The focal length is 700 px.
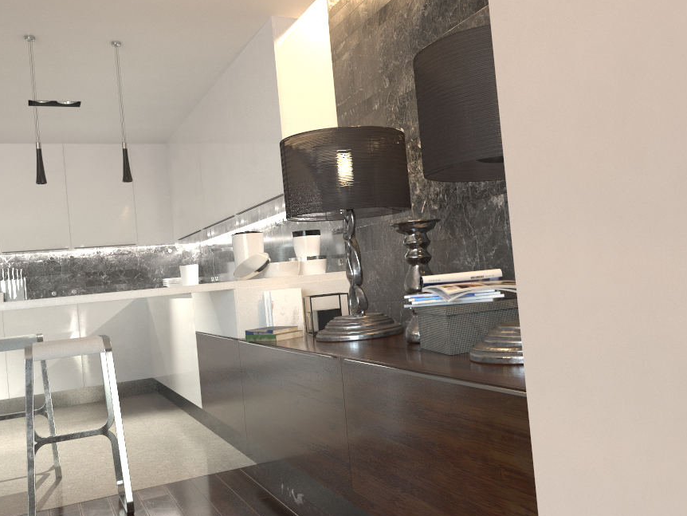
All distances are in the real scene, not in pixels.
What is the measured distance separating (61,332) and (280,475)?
399cm

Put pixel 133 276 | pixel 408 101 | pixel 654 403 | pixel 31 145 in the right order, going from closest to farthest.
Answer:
pixel 654 403
pixel 408 101
pixel 31 145
pixel 133 276

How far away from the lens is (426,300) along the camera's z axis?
7.98 feet

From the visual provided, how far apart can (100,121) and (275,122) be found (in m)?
2.77

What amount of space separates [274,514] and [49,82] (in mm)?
3537

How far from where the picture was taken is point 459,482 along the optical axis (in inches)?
73.2

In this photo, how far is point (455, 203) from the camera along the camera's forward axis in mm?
3062

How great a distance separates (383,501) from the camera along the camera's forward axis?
7.58 ft

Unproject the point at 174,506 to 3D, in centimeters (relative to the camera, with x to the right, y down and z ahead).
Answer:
(-77, 113, 328)

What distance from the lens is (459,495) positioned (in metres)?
1.86

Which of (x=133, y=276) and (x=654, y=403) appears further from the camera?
(x=133, y=276)

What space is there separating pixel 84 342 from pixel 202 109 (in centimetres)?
305

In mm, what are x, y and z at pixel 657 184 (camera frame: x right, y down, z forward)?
(409, -96, 884)

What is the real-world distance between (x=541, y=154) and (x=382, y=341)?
1949 mm

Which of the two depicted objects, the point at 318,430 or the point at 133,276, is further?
the point at 133,276

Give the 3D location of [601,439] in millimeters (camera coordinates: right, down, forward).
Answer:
(376, 266, 1000)

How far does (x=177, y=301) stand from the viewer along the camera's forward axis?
549 cm

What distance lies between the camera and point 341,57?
4067 mm

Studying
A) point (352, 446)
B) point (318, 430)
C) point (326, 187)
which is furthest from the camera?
point (326, 187)

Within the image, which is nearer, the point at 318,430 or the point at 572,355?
the point at 572,355

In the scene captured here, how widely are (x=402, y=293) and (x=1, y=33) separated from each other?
8.80 feet

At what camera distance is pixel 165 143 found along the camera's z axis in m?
7.44

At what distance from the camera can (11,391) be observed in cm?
655
